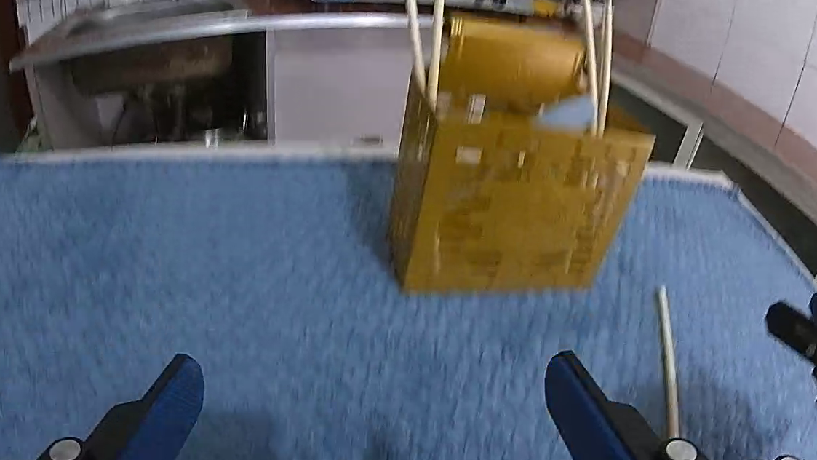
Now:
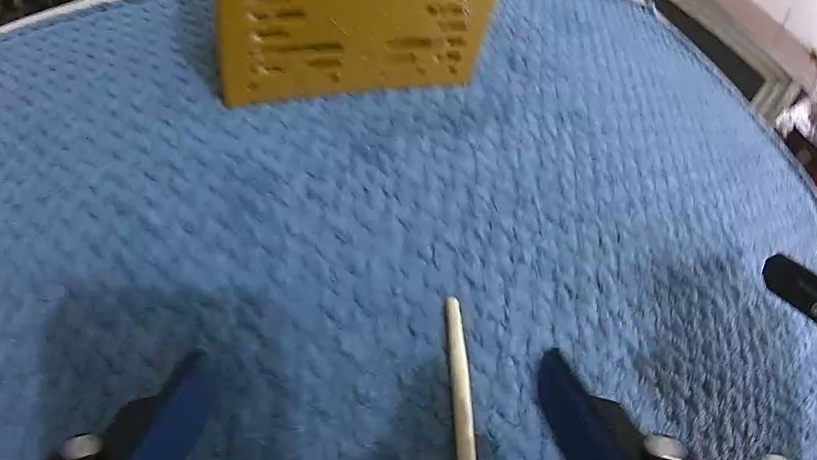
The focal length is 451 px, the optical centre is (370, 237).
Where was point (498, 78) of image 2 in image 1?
[611, 283]
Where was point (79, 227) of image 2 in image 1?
[279, 375]
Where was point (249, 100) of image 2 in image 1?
[423, 290]
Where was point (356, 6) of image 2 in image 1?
[518, 230]
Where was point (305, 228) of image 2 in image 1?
[467, 406]
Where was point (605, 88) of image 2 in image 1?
[693, 286]
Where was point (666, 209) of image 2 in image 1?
[731, 394]
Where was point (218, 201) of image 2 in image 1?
[401, 375]
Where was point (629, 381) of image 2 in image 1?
out of view
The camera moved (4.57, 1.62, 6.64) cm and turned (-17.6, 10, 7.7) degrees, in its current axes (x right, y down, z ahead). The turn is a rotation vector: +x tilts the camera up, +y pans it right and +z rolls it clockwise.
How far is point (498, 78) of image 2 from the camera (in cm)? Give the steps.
Match in image 1: (611, 283)
Lens distortion: too large to triangulate
Depth by eye: about 28.0 cm
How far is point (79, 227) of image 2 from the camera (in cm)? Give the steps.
Match in image 1: (279, 375)
Lens distortion: too large to triangulate
Depth by eye: about 17.3 cm
